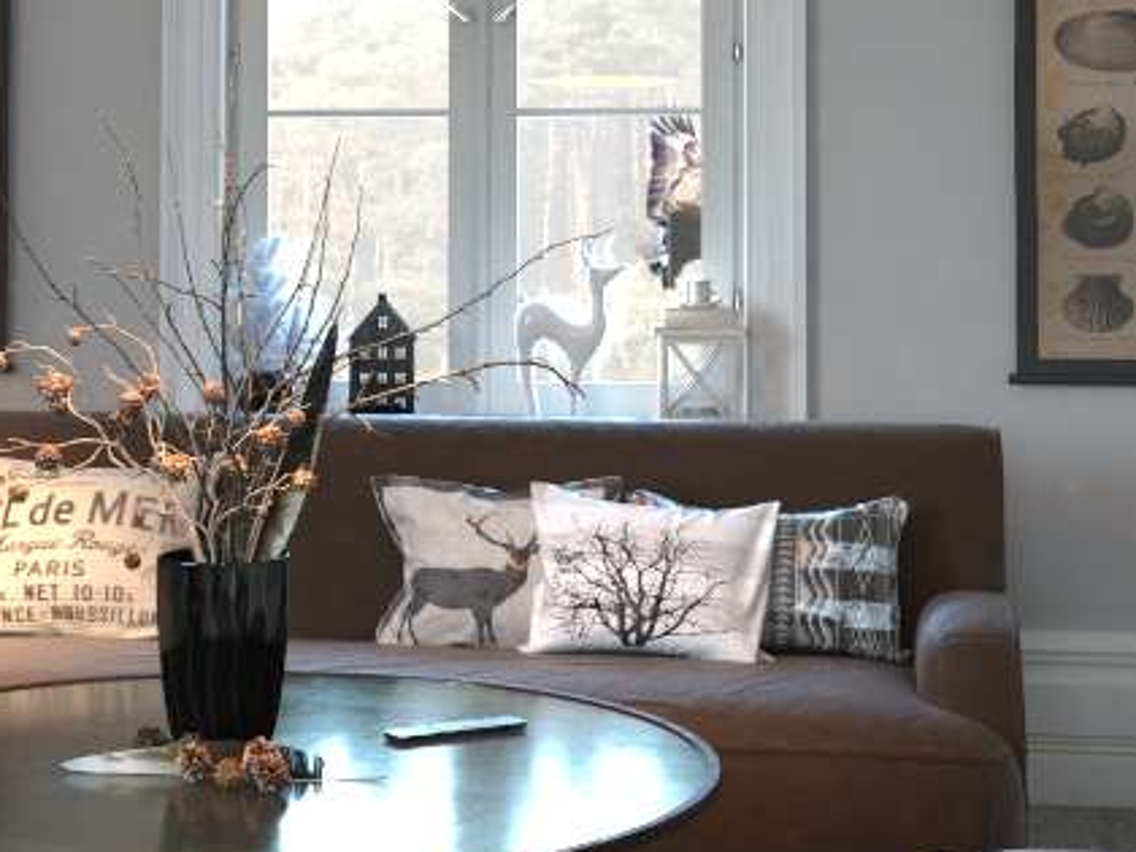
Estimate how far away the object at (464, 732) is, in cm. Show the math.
Edges: (383, 740), (525, 720)
True size ≈ 20.1 cm
Apparent size = √((525 − 383)² + (740 − 720)²) = 143 px
Focal length ≈ 2400 px
Distance = focal length × true size / apparent size = 2400 × 20.1 / 143 = 337.3 cm
